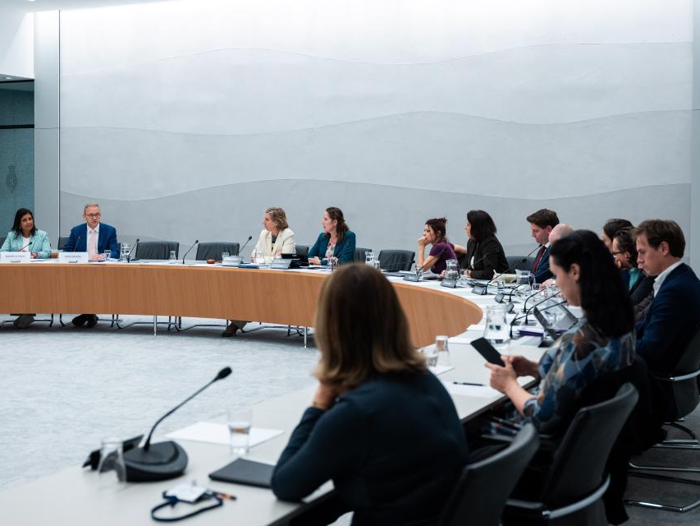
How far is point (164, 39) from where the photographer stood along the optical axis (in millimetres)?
10445

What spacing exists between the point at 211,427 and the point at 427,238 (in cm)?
508

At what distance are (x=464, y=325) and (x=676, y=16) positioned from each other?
15.1 ft

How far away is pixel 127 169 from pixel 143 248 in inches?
92.0

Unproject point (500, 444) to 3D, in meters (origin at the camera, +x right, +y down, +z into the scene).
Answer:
(0.44, 0.53, 2.48)

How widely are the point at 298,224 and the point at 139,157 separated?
2.34 m

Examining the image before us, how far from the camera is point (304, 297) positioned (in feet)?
24.0

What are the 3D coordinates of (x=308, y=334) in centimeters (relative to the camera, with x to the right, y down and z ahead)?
(-40, 69, 809)

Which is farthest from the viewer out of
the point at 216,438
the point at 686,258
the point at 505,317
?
the point at 686,258

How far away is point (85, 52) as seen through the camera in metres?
10.8

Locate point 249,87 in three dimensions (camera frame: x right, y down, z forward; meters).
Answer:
(-1.22, -2.11, 10.08)

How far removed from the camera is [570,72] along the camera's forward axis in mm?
8690

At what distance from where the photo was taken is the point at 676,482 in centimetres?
395

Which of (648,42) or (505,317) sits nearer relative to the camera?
(505,317)

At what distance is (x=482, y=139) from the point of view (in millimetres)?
9037

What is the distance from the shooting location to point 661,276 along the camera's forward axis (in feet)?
12.5

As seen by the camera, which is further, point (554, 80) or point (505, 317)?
point (554, 80)

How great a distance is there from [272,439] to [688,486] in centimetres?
245

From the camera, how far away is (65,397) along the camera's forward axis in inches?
217

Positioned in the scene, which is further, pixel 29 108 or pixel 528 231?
pixel 29 108

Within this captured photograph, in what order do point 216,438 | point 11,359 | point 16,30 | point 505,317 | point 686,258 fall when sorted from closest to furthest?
point 216,438 < point 505,317 < point 11,359 < point 686,258 < point 16,30

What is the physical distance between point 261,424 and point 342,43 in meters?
7.77

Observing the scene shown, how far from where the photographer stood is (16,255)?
8103mm
